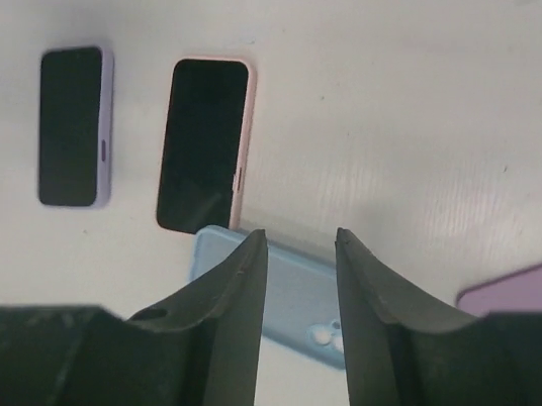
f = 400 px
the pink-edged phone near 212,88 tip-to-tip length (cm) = 15
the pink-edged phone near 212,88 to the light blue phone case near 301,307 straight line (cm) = 19
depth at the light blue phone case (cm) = 32
